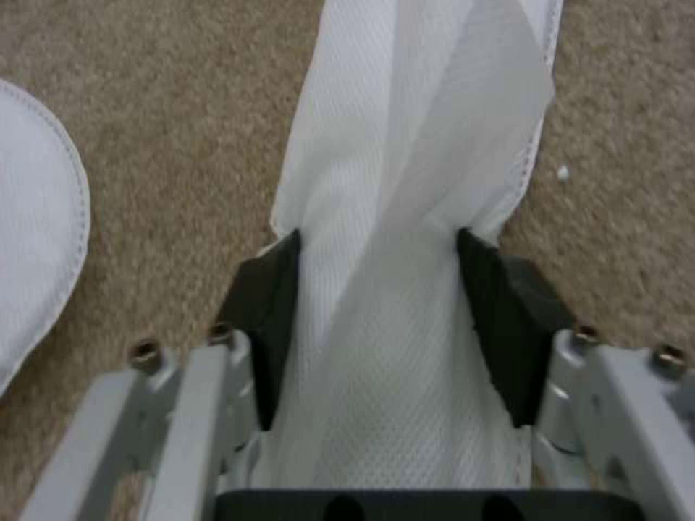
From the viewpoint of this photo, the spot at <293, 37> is 19.2 cm away.
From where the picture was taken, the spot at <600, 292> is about 14.7 cm away.
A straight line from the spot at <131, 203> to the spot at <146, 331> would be 5.2 cm long.
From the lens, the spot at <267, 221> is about 16.2 cm away.
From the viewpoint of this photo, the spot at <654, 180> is 15.9 cm away.
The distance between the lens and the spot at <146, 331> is 14.8 cm.
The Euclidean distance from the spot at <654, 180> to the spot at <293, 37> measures 18.4 cm.
